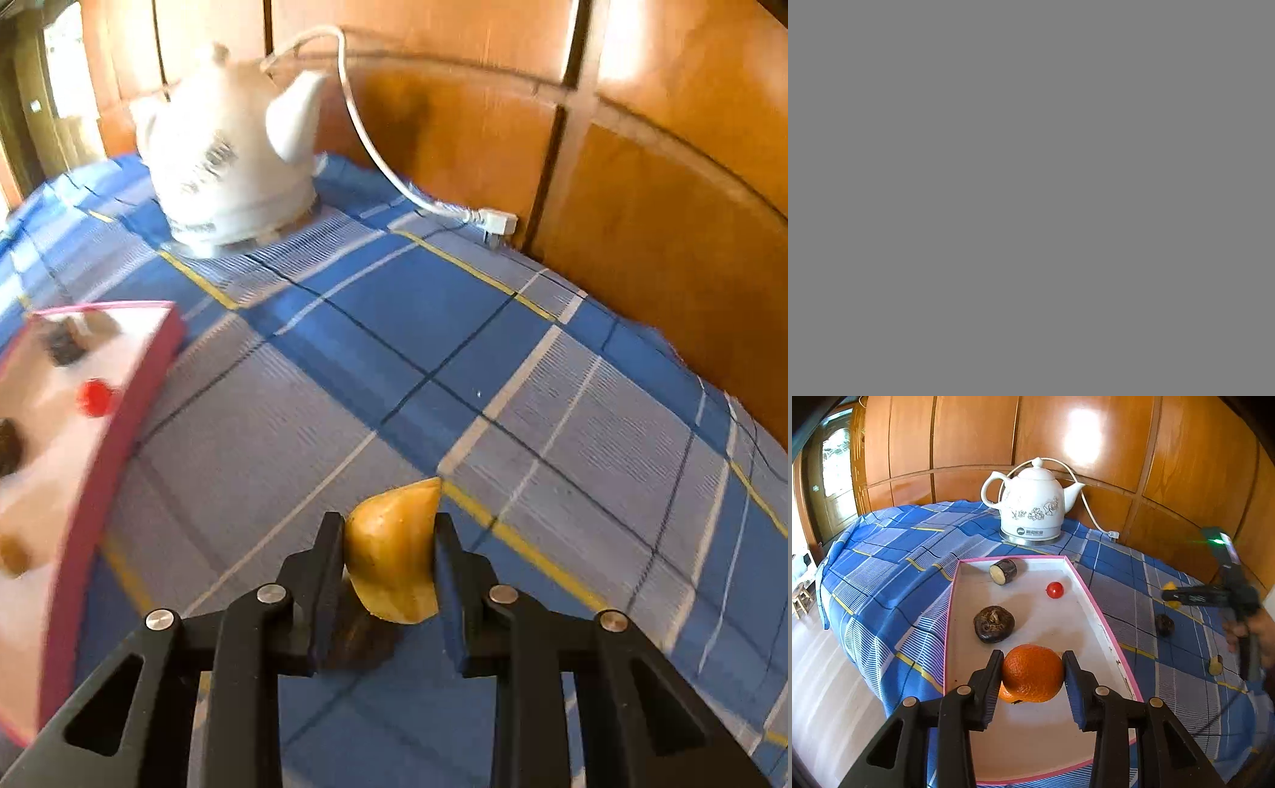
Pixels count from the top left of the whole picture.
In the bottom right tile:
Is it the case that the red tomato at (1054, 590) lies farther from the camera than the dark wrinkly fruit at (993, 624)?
Yes
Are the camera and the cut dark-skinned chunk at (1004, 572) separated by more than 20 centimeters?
Yes
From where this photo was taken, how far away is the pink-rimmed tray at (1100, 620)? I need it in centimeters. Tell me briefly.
In camera coordinates, the pink-rimmed tray at (1100, 620) has a depth of 22.6 centimeters.
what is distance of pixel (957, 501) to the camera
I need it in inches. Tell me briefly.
Relative to the camera, pixel (957, 501) sits at a depth of 23.2 inches.
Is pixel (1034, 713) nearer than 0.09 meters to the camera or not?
No
